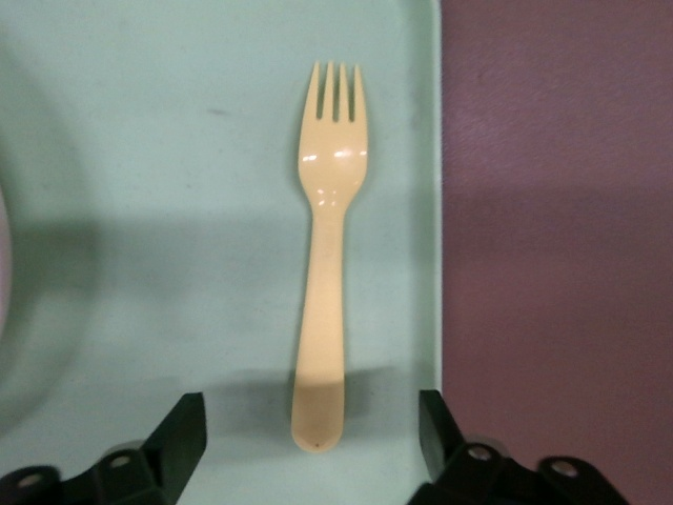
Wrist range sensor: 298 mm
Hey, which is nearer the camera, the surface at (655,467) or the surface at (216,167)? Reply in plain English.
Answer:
The nearer one is the surface at (216,167).
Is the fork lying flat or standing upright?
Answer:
The fork is lying flat.
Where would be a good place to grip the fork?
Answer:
Across the middle of its handle.
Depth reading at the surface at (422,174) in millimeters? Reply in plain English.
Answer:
Somewhere near 158 millimeters.
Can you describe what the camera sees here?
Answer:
A pale yellow fork lies on a light green tray, with its tines pointing toward the top of the view. The tray rests beside a plain dark reddish surface on the right, and the edge of a pale pinkish object shows at the far left. Two black gripper fingers reach in from the bottom.
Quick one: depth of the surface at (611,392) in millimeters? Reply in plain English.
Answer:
192 millimeters from the camera.
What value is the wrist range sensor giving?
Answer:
The wrist range sensor reads 298 mm.
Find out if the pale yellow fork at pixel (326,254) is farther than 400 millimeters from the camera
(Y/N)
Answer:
N
